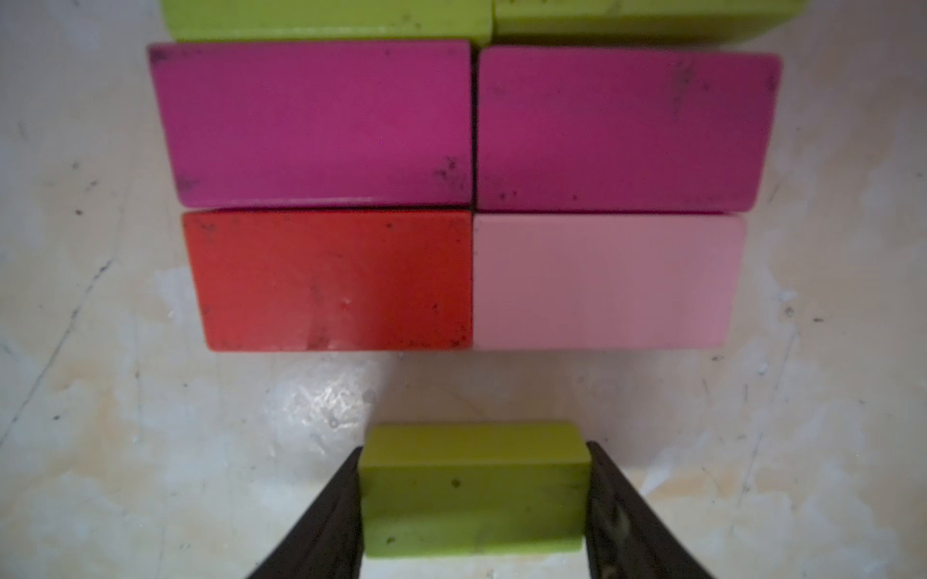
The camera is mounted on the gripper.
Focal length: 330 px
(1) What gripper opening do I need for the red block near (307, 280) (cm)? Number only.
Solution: 2.9
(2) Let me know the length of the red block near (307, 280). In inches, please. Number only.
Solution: 2.4
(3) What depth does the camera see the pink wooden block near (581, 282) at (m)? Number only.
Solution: 0.073
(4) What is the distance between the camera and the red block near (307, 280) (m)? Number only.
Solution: 0.071
